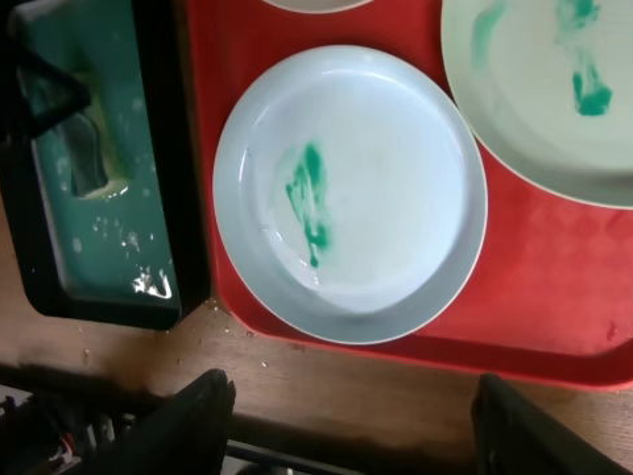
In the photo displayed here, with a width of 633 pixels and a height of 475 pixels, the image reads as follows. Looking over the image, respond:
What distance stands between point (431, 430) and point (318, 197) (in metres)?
0.18

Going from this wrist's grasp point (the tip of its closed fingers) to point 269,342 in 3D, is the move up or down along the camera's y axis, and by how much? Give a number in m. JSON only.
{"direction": "down", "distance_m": 0.049}

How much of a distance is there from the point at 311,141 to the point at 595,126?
0.551 ft

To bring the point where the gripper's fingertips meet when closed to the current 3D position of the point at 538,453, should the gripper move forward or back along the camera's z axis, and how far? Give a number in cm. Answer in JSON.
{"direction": "back", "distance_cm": 3.3}

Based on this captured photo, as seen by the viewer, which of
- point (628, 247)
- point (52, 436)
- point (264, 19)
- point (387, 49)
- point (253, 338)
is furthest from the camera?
point (52, 436)

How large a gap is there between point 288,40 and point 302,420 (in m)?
0.28

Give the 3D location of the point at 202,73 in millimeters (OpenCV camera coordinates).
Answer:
(-79, -115, 306)

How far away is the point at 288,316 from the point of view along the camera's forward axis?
31.3 cm

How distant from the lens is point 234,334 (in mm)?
362

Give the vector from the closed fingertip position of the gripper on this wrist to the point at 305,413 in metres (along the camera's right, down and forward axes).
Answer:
(-0.016, 0.107, 0.251)

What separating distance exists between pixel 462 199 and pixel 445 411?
0.15 m

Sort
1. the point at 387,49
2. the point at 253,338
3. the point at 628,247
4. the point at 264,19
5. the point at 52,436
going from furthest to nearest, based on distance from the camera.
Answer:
the point at 52,436 > the point at 253,338 > the point at 264,19 > the point at 387,49 > the point at 628,247

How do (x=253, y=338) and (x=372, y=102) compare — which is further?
(x=253, y=338)

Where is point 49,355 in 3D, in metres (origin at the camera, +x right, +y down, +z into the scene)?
(-0.291, 0.129, 0.490)

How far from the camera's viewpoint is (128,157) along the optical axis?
1.188 feet

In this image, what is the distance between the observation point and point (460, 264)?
0.26 meters

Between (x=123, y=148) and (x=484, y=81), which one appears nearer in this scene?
(x=484, y=81)

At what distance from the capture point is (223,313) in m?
0.36

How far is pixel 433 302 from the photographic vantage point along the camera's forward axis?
0.27 m

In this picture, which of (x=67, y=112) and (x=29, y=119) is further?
(x=67, y=112)

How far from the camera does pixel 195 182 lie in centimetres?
33.4

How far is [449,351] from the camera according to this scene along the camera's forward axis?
0.27 meters

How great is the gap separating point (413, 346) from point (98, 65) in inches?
12.95

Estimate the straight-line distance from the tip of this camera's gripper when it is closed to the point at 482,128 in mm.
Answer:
189

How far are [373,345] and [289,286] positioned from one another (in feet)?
0.25

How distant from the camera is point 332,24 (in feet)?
0.88

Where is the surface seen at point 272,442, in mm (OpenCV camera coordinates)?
(-37, 175, 367)
